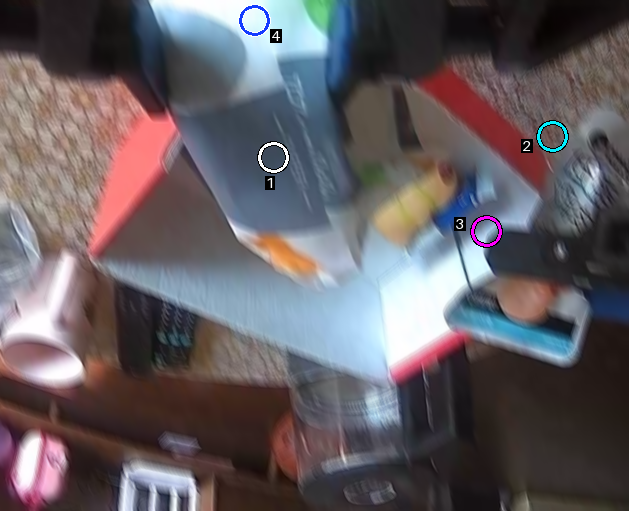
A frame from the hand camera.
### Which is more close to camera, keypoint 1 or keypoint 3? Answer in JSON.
{"result": "keypoint 1"}

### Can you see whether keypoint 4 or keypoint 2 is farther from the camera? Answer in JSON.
{"result": "keypoint 2"}

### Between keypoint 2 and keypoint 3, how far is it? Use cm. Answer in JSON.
{"result_cm": 9.7}

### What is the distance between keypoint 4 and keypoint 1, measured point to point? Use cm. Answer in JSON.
{"result_cm": 3.4}

